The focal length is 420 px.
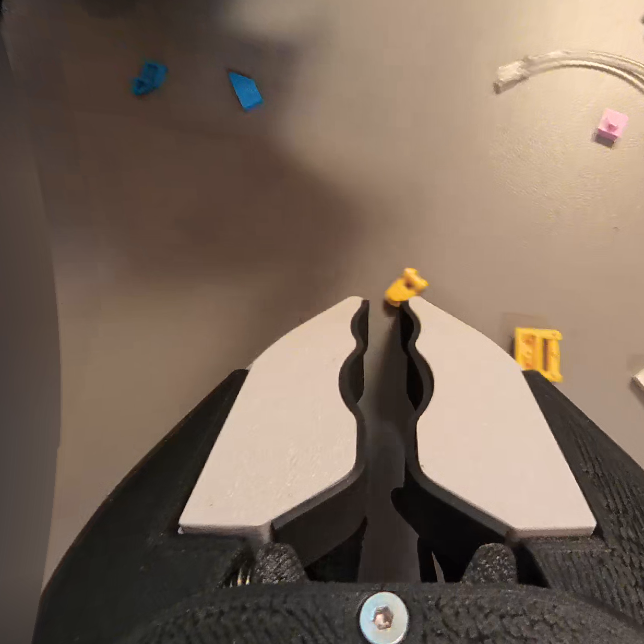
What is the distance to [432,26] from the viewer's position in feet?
0.516

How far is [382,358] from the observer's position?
14.6 cm

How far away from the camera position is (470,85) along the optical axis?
15.0 centimetres

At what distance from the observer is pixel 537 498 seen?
0.062 meters

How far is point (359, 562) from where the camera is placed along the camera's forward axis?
13.9 cm

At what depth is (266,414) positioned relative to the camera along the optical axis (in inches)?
3.30

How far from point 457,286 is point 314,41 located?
113mm

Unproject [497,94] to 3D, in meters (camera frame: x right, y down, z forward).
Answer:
(0.065, -0.084, 0.147)

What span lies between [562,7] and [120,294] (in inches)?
7.81

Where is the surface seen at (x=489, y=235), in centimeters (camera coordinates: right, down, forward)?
(6.0, -3.1, 14.1)

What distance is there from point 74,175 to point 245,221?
0.247ft

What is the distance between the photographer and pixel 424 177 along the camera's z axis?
0.494ft

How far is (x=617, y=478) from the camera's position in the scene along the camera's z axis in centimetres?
6.3

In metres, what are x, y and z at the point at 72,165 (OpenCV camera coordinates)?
(-0.098, -0.063, 0.189)

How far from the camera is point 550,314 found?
0.435 feet
